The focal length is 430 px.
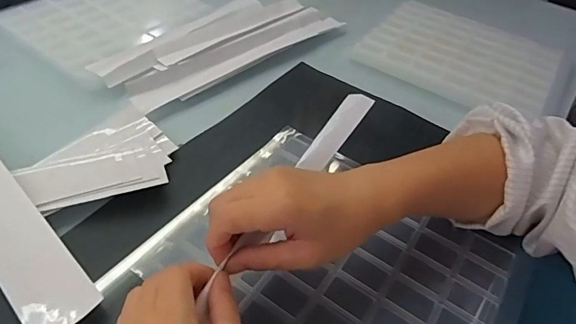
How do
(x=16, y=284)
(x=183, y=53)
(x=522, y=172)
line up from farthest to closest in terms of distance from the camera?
(x=183, y=53), (x=522, y=172), (x=16, y=284)

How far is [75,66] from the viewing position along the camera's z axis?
538 mm

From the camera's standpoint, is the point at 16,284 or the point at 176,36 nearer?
the point at 16,284

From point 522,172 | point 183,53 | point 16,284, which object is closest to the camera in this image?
point 16,284

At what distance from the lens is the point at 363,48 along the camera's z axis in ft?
2.091

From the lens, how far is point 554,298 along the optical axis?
1.955 ft

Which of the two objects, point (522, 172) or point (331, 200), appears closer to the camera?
point (331, 200)

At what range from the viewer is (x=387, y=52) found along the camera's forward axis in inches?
24.73

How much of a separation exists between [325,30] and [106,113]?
36.4 centimetres

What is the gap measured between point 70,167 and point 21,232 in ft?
0.252

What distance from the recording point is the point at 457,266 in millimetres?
396

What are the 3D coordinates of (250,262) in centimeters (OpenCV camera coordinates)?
(-2.7, 7.2, 30.7)

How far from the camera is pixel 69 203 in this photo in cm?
38.1

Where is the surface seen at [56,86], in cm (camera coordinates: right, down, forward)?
(-28.0, -9.1, 50.7)

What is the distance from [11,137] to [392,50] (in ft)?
1.646

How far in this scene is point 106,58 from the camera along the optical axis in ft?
1.792

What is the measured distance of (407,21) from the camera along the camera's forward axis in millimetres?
701

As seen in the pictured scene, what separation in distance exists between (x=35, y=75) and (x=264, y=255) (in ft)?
1.339

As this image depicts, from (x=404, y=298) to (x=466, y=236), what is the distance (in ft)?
0.318

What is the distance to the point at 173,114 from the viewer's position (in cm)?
50.5

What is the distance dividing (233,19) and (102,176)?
1.122 feet

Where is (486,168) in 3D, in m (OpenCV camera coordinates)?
(0.161, 0.005, 0.356)

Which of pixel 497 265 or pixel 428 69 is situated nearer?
pixel 497 265
